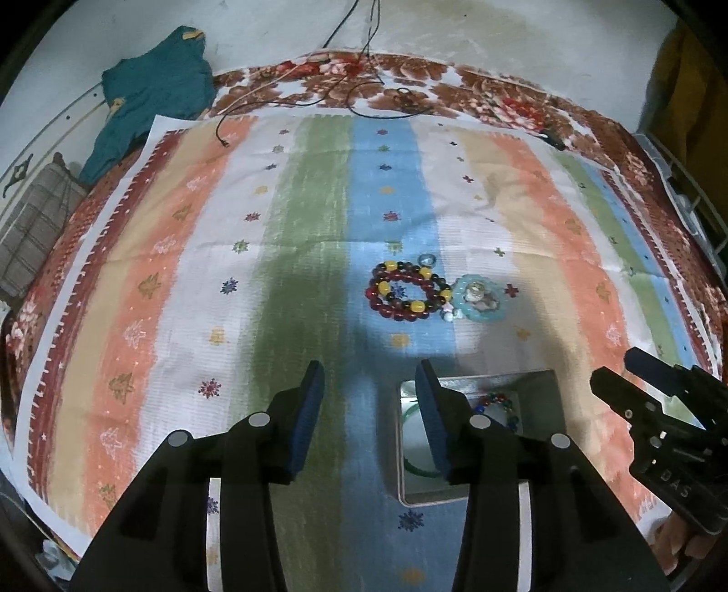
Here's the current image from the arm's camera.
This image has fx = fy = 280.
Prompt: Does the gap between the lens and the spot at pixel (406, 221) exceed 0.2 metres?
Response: Yep.

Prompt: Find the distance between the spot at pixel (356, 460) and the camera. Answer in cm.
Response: I'd estimate 21.0 centimetres.

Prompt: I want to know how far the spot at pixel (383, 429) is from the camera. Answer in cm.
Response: Roughly 22.8 centimetres.

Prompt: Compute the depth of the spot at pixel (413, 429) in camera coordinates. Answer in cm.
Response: Looks like 22.7 centimetres.

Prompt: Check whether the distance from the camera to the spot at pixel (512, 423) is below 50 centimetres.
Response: Yep.

